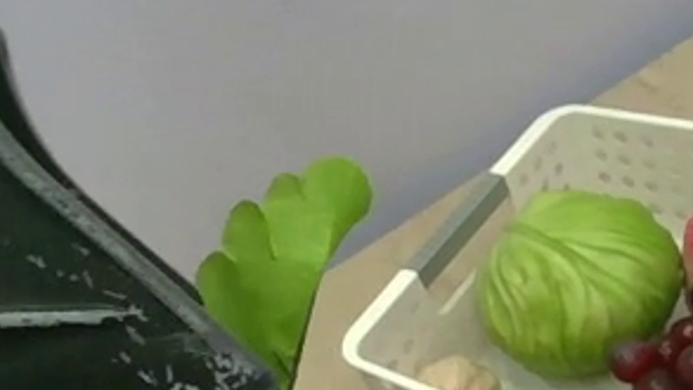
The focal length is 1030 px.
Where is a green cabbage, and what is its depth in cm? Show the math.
Position in the image: (580, 275)
Endpoints: (506, 352), (648, 210)
Apparent size = √((648 - 506)² + (352 - 210)²) = 201 px
Physical size ≈ 9.8 cm
Distance = focal length · physical size / apparent size = 1030 · 9.8 / 201 = 50.2 cm
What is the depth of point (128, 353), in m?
0.201
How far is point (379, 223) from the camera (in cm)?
72.3
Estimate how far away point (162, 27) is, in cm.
59.4
